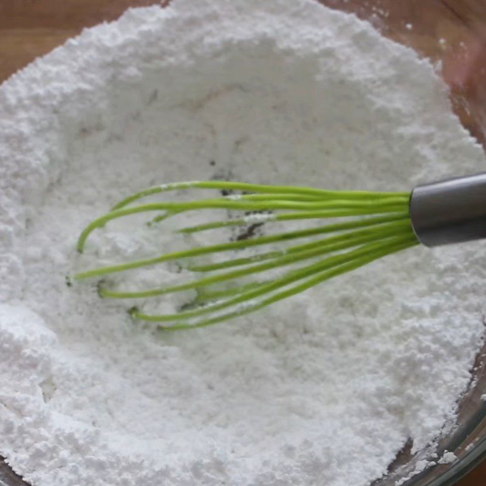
Question: What depth would a depth sensor at the camera report for the green whisk wire @ (261, 205) (meters)?
Answer: 0.419 m

